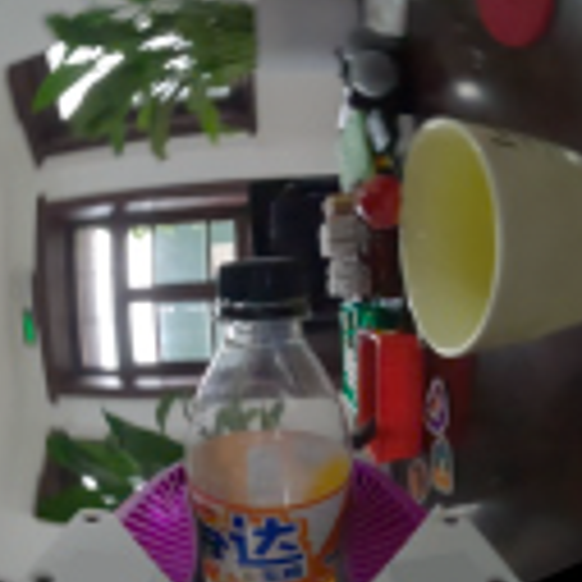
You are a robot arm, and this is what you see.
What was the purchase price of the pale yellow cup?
The photo cannot show this.

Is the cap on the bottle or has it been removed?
It is on the bottle.

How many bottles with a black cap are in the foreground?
There is one bottle with a black cap in the foreground.

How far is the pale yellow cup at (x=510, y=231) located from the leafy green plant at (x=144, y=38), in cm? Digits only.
66.6

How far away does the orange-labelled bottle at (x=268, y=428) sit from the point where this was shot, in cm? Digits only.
9.6

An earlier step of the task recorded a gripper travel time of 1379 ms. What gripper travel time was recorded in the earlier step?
1379 ms

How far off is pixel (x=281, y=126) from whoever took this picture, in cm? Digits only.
335.5

